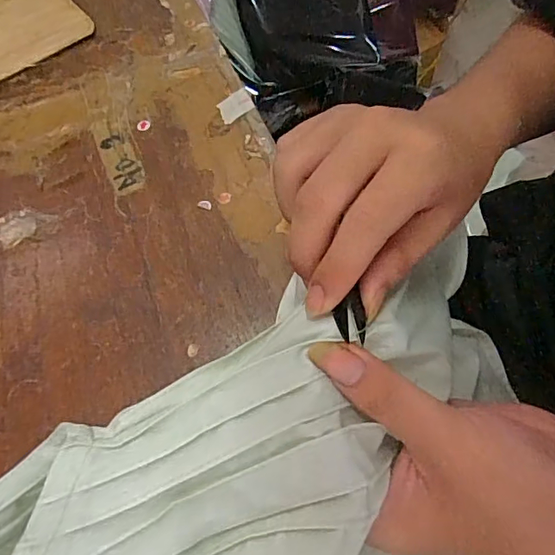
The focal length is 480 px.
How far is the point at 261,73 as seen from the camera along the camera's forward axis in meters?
0.905

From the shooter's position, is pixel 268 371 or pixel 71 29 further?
pixel 71 29

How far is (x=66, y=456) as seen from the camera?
0.195 metres

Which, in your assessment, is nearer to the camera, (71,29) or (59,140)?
(59,140)

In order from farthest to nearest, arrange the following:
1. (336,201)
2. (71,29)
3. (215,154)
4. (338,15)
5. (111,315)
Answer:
(338,15) > (71,29) > (215,154) > (111,315) > (336,201)

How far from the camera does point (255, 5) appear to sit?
2.903ft

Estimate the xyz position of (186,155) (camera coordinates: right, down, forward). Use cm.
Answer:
(-6.8, -9.4, 35.1)

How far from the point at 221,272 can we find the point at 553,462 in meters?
0.197

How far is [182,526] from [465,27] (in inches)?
69.33

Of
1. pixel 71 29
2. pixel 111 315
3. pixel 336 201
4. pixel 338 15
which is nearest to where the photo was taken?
pixel 336 201

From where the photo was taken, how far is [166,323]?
0.975 ft

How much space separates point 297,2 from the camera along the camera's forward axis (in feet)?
2.923

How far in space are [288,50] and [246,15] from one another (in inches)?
4.24

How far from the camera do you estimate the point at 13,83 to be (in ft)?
1.286

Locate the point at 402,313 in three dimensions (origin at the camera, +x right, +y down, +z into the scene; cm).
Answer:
(5.8, 1.4, 22.4)

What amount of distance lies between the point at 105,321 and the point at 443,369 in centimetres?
19.5

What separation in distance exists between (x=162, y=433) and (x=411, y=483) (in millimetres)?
97

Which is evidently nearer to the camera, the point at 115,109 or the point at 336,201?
the point at 336,201

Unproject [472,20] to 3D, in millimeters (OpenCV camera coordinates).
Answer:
(679, -892, 1503)

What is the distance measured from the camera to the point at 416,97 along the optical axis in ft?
3.392

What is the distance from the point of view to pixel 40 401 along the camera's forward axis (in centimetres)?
28.3

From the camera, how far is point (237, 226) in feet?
1.057

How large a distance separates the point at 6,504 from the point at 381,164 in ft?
0.685
